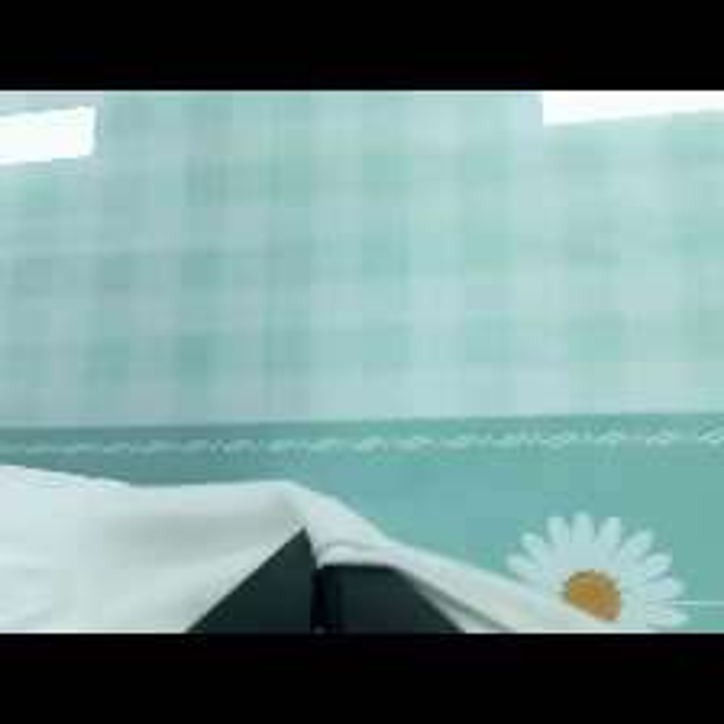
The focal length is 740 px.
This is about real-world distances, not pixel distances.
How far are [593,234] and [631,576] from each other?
26.2cm

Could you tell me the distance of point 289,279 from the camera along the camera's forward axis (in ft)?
2.048

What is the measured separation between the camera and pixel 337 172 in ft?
2.092

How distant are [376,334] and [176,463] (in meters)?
0.195

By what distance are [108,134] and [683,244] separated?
0.506 meters

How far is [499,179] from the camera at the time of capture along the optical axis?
60.8cm

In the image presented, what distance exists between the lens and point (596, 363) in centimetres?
55.8

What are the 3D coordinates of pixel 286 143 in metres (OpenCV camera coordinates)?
(-0.025, -0.229, 0.654)

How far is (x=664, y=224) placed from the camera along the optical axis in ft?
1.882

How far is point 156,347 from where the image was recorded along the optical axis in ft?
2.081

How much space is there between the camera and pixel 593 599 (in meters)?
0.521

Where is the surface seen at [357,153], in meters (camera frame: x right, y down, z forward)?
(0.037, -0.215, 0.638)

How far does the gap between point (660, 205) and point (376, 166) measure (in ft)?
0.748

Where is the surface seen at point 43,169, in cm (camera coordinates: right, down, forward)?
(-25.4, -21.9, 69.6)

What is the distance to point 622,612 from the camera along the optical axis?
0.514m

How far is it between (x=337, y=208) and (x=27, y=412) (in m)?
0.321

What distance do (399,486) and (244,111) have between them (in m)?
0.367

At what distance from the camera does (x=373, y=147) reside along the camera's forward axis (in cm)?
63.7
